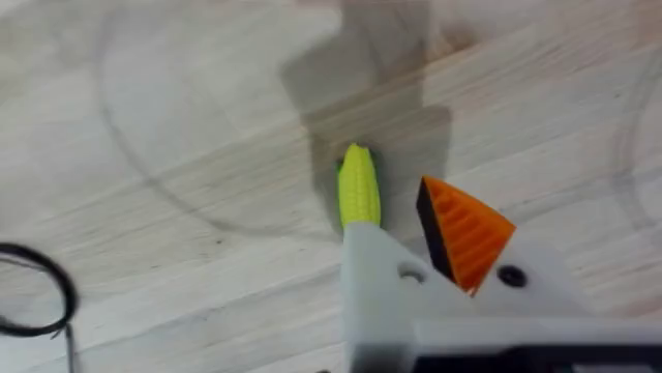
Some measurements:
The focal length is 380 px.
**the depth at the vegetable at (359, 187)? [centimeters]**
around 29.1 cm

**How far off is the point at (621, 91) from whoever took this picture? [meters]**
around 0.292 m

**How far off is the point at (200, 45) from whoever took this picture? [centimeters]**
around 27.9 cm

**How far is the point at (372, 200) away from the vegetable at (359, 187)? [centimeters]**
around 1.5 cm

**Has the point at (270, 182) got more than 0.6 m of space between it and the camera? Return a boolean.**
false

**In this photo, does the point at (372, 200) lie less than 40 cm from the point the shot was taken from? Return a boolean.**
true

